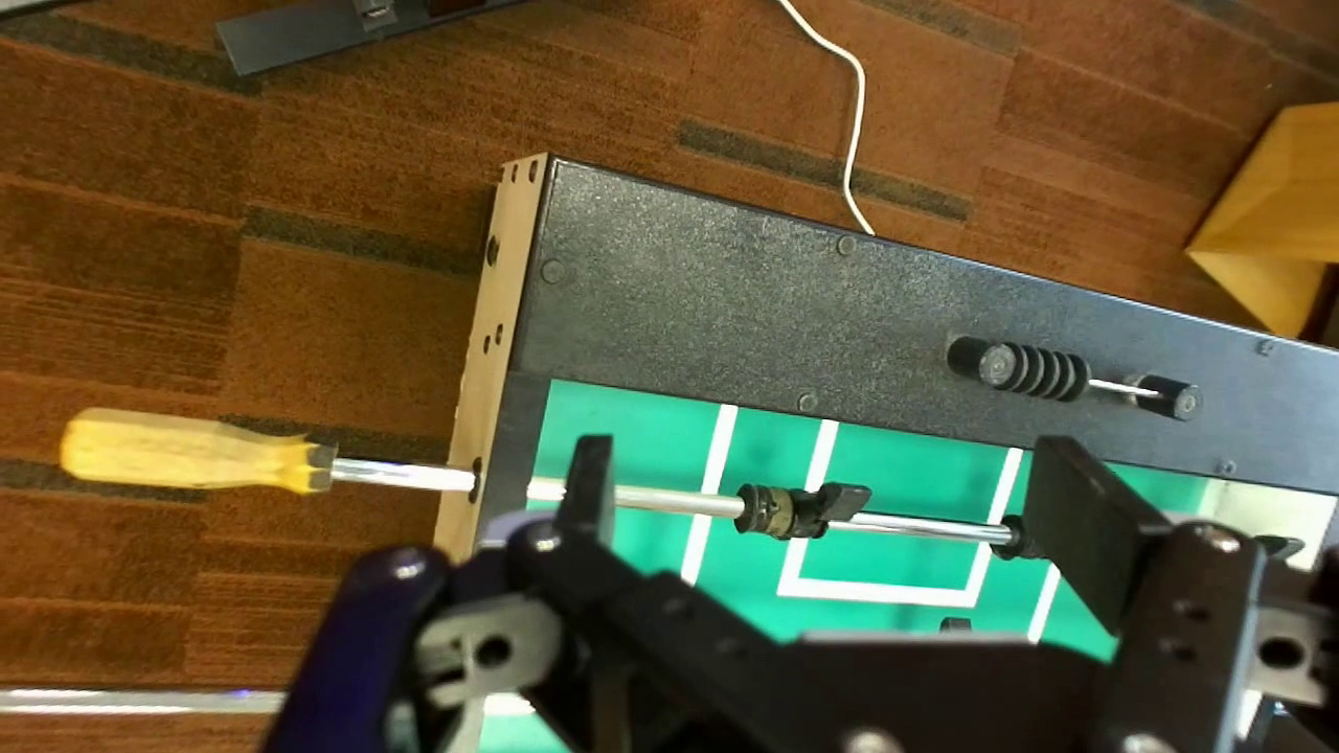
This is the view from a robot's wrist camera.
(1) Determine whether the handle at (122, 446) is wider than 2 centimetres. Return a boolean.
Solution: true
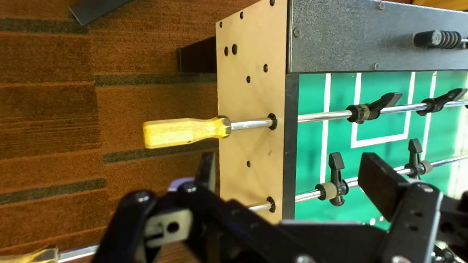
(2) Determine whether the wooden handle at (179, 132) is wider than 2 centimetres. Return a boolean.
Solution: true
